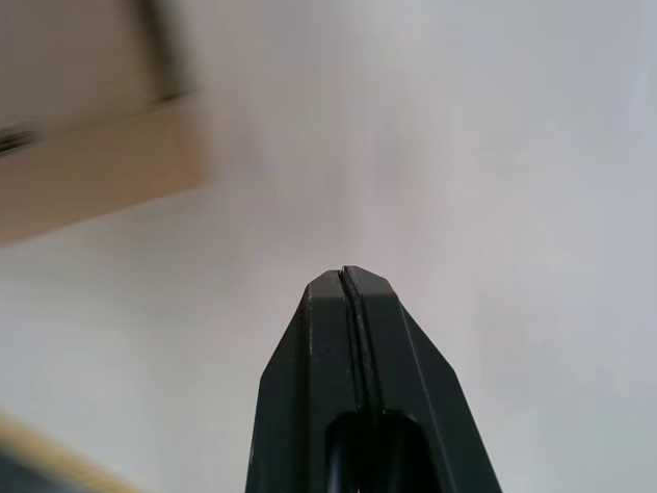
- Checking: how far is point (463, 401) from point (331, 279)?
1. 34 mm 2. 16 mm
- 1
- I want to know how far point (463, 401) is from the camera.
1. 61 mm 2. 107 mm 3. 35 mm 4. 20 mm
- 1
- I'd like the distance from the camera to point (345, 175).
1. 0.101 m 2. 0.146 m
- 2
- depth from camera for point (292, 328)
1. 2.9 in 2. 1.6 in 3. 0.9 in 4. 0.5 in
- 1
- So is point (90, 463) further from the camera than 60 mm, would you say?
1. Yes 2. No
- 1
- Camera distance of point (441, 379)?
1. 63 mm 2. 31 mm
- 1
